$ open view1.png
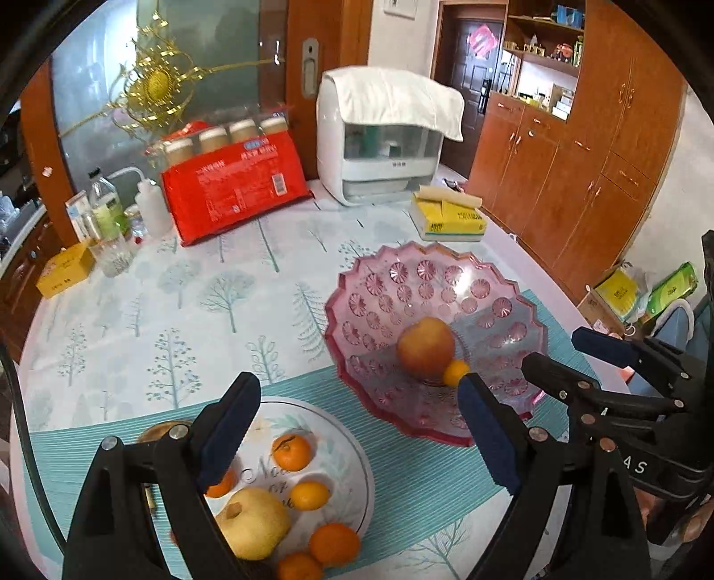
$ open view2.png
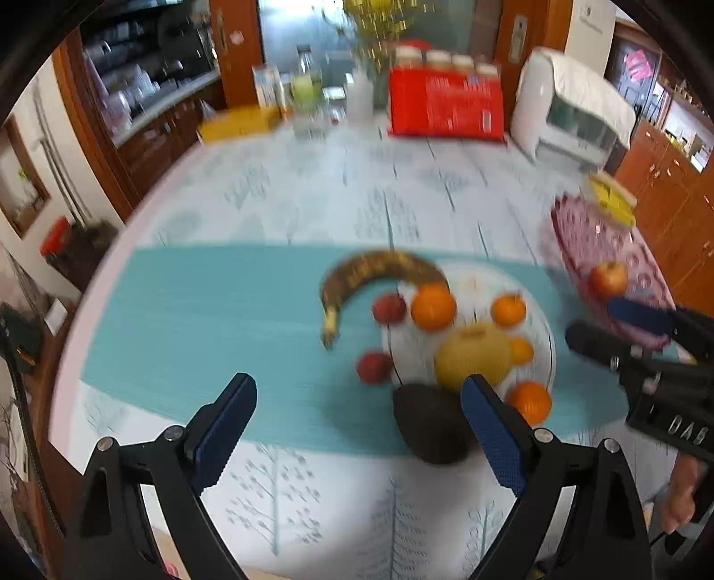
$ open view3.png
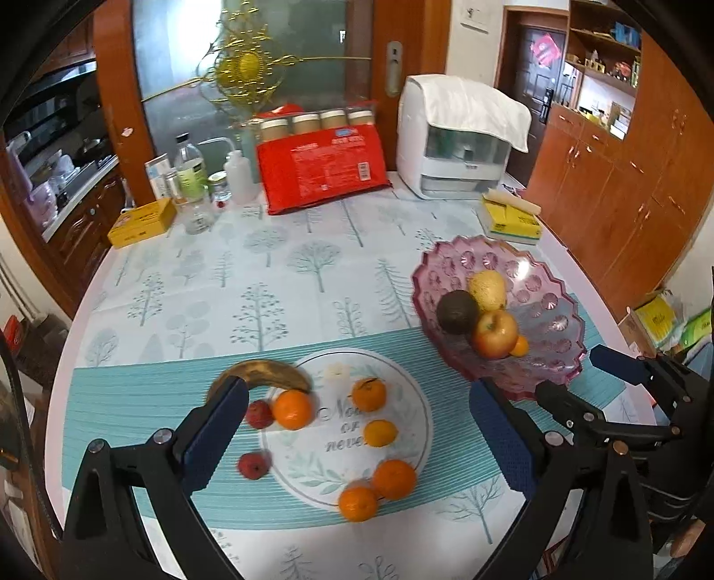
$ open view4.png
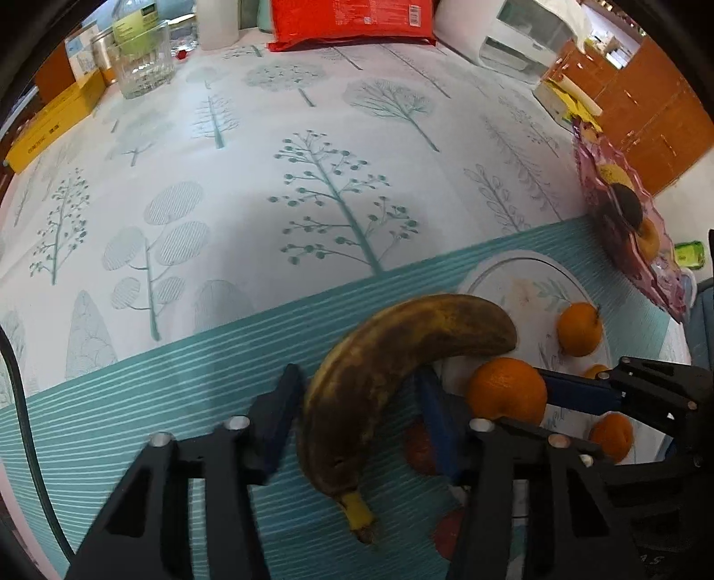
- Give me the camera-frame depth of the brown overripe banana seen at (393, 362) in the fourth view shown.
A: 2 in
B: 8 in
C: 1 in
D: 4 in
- D: 4 in
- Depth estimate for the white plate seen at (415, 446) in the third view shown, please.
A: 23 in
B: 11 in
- B: 11 in
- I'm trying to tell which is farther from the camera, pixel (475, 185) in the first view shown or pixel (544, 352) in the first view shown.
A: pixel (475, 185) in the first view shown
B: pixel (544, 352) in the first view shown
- A: pixel (475, 185) in the first view shown
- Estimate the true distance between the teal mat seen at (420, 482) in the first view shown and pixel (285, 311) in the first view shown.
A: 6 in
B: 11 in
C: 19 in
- B: 11 in
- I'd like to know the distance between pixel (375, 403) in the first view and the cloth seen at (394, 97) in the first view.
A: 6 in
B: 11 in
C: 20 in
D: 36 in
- C: 20 in
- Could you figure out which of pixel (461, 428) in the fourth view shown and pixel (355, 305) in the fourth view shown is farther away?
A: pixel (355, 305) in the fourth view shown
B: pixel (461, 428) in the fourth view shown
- A: pixel (355, 305) in the fourth view shown
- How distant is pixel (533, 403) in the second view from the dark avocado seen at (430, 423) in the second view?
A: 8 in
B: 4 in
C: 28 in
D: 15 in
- B: 4 in
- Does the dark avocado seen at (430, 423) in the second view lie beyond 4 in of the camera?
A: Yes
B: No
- A: Yes
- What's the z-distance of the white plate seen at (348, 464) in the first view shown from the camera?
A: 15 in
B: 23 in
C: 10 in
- C: 10 in
